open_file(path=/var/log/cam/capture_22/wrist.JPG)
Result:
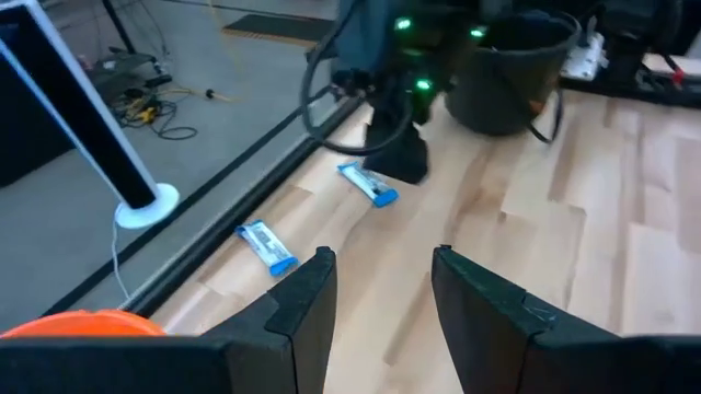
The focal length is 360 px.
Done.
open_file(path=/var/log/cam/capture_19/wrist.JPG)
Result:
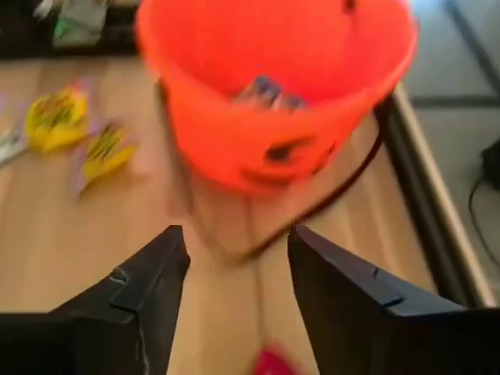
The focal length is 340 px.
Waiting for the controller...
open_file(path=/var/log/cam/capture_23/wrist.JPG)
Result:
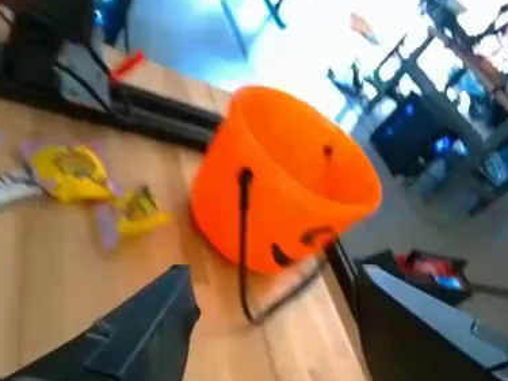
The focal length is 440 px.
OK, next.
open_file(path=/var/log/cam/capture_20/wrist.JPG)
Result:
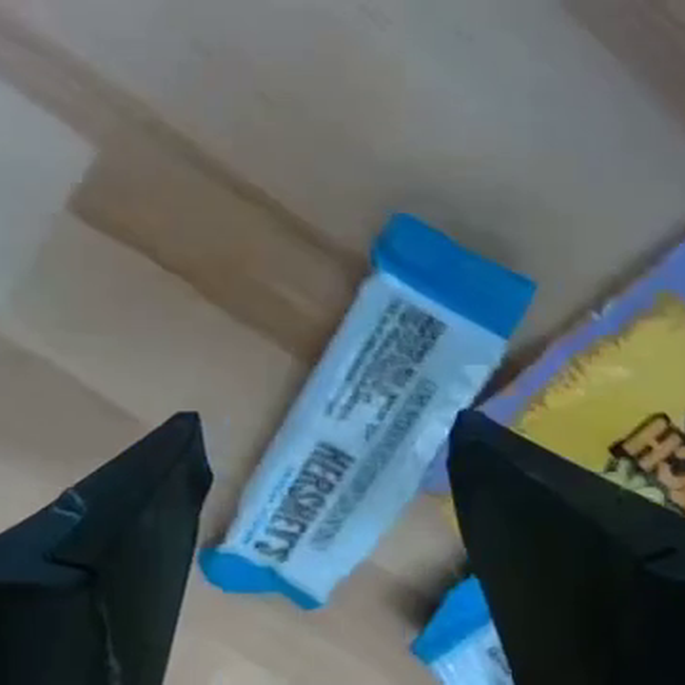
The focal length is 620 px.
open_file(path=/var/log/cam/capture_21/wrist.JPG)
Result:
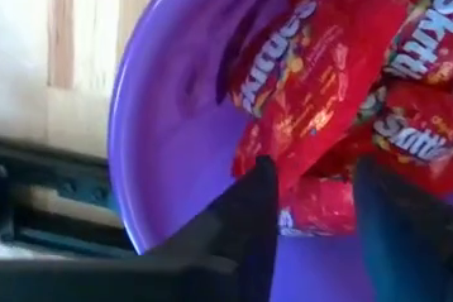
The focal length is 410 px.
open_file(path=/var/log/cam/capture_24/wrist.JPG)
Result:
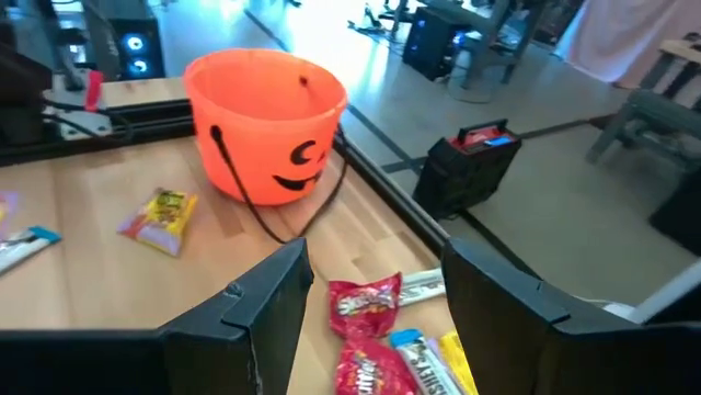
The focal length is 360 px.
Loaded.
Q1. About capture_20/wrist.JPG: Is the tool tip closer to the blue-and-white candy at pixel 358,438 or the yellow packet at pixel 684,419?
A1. the blue-and-white candy

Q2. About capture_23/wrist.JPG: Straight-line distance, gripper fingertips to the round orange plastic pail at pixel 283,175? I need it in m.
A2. 0.254 meters

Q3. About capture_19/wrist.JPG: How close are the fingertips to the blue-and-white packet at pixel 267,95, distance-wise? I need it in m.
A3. 0.219 meters

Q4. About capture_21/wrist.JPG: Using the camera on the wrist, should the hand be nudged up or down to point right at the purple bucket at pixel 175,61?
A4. up

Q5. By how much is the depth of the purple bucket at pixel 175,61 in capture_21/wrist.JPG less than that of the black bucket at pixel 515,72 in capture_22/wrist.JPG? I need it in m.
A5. 0.303 meters

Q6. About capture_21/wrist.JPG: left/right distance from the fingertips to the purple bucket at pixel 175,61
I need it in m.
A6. left 0.043 meters

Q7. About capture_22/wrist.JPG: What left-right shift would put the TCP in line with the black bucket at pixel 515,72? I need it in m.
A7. right 0.186 meters

